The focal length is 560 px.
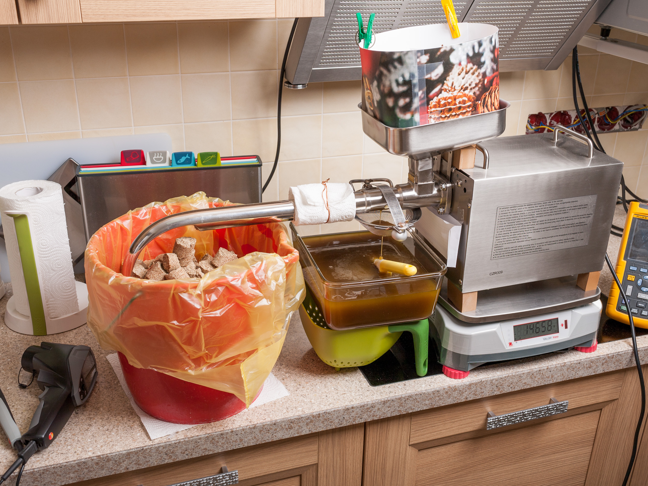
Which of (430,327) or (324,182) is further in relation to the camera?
(430,327)

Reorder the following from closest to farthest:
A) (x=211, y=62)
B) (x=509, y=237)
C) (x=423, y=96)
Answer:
(x=423, y=96), (x=509, y=237), (x=211, y=62)

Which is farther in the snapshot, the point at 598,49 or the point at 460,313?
the point at 598,49

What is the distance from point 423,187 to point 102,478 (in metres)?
0.70

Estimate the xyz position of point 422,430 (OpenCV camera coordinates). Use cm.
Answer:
(18, 35, 104)

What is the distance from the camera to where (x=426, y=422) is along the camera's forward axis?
103cm

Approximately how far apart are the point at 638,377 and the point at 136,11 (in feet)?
3.87

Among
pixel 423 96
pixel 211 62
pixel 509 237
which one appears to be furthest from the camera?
pixel 211 62

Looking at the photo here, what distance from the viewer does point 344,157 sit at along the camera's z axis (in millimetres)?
1502

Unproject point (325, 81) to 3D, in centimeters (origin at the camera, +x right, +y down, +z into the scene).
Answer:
(0, -39, 133)

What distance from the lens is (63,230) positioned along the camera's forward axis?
1.08 metres

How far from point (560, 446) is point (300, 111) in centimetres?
98

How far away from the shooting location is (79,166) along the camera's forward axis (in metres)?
1.27

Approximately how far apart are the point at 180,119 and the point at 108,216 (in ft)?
0.93

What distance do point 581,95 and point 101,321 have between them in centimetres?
142

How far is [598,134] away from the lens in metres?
1.66

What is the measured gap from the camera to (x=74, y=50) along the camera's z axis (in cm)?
122

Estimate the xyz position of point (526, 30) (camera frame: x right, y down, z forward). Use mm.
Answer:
(504, -528, 1365)

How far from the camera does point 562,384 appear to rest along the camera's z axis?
110 cm

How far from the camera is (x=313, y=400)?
95cm

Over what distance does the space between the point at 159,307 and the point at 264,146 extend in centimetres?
73

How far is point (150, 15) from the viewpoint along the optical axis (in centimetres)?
93
